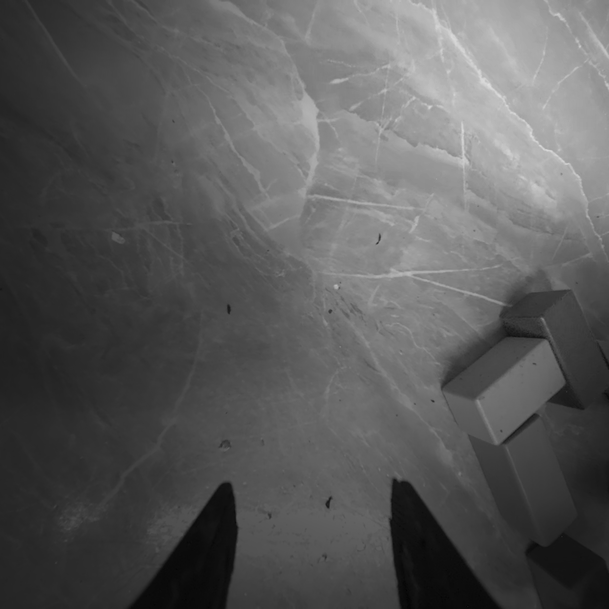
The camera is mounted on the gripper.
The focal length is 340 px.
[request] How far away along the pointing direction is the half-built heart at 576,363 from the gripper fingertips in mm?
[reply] Approximately 95 millimeters
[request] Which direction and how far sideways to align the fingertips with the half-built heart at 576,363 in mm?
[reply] Right 143 millimeters
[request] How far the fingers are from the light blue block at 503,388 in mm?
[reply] Approximately 126 millimeters
